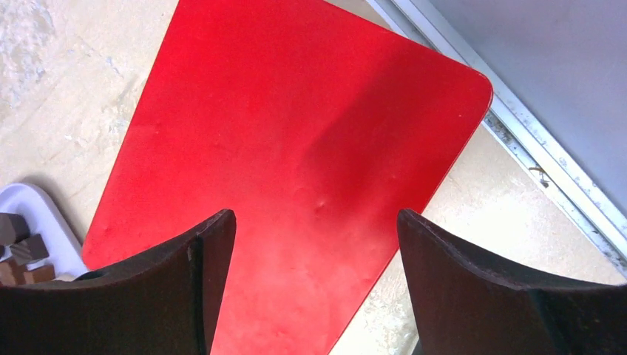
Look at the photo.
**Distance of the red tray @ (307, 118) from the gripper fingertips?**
Straight-line range from the fingertips to the red tray @ (307, 118): 6.5 cm.

